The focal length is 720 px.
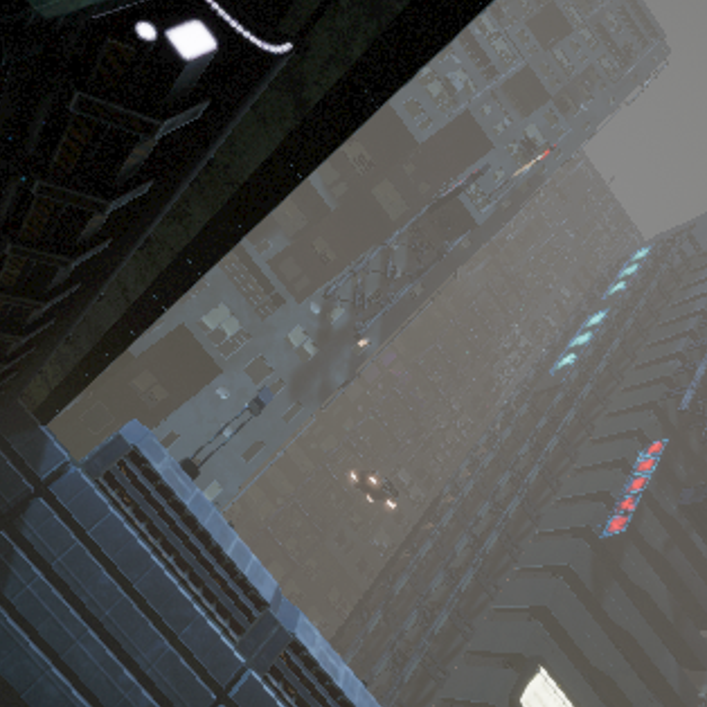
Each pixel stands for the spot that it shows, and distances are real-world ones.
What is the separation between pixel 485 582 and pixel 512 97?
36.4 m

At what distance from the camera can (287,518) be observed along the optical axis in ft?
202

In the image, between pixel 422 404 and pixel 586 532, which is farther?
pixel 422 404

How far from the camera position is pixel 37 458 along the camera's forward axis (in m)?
15.0

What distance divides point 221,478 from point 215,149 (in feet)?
89.3

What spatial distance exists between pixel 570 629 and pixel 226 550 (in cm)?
2720

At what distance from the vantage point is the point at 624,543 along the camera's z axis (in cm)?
4269

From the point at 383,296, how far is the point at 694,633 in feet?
90.4

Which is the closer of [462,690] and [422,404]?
[462,690]

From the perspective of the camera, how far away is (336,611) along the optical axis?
6273cm

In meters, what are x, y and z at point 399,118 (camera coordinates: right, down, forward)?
(2.67, -13.82, 42.06)

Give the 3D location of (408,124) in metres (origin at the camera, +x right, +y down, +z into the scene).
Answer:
(3.21, -13.50, 42.30)

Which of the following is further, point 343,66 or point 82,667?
point 82,667

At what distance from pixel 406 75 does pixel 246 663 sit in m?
14.7

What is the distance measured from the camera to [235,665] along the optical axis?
634 inches

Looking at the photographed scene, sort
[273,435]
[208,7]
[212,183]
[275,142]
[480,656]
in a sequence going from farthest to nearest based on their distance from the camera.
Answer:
[480,656]
[273,435]
[212,183]
[275,142]
[208,7]

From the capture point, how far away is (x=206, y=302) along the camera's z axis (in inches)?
1365

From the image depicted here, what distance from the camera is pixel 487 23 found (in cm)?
5035

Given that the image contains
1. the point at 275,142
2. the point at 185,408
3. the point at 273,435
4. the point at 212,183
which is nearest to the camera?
the point at 275,142

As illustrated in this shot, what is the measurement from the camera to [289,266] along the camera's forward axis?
144 feet

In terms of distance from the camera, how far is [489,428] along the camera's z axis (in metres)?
57.1

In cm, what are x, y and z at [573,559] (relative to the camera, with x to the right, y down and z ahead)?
(1199, 1124, 3987)

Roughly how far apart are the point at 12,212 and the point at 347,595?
197ft
